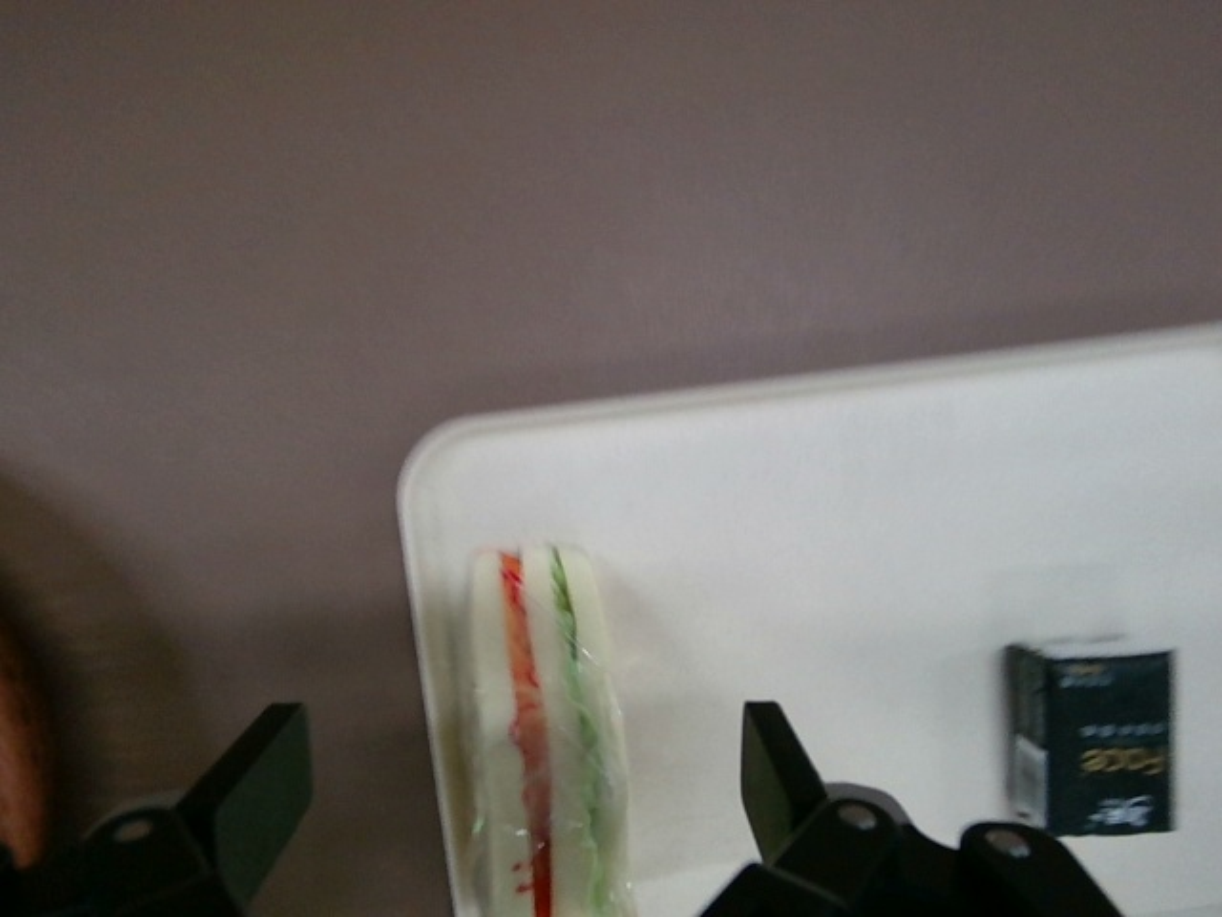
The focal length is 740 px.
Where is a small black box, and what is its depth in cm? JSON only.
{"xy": [1093, 755], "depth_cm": 29.1}
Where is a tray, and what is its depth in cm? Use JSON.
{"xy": [829, 545], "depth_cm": 31.6}
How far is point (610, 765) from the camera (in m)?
0.277
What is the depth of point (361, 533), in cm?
31.5
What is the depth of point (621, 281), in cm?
31.4
